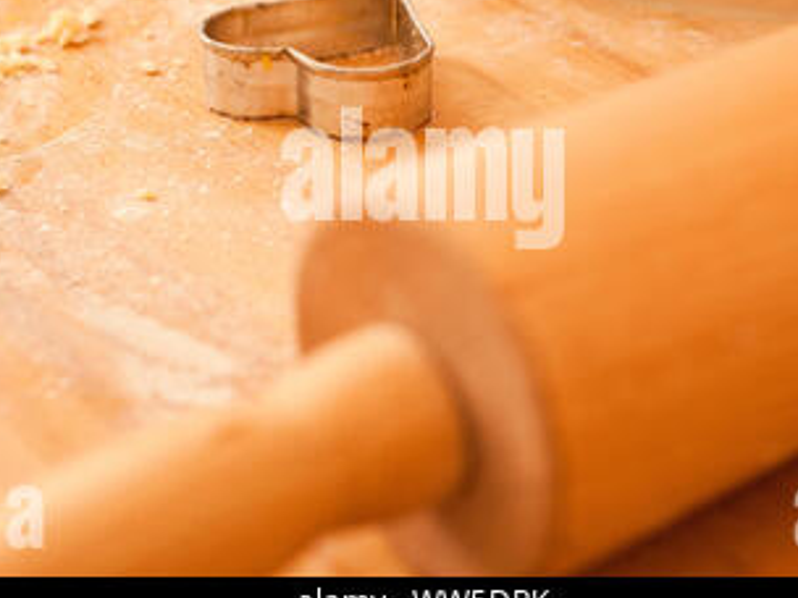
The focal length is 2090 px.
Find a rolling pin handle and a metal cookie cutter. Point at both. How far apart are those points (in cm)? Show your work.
Rolling pin handle: pixel (242, 476), depth ≈ 29.1 cm
Metal cookie cutter: pixel (321, 61), depth ≈ 44.1 cm
Gap across the image ≈ 6.9 cm
Depth gap = 44.1 - 29.1 = 15.0 cm
Distance = √(gap across the image² + depth gap²) = √(6.9² + 15.0²) = 16.5 cm
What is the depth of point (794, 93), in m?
0.312
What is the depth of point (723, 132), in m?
0.304
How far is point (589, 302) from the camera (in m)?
0.288
